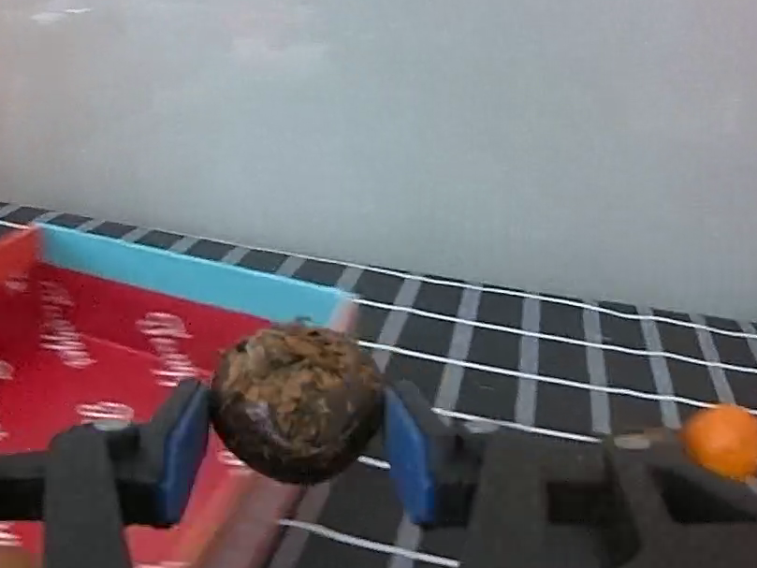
In the depth comparison of the dark wrinkled fruit near (296, 395) and the small orange near (727, 437), the closer one is the dark wrinkled fruit.
The physical width of the dark wrinkled fruit near (296, 395) comes out to 1.1 inches.
As the crow flies, the dark wrinkled fruit near (296, 395) to the small orange near (727, 437) is 8.8 inches.
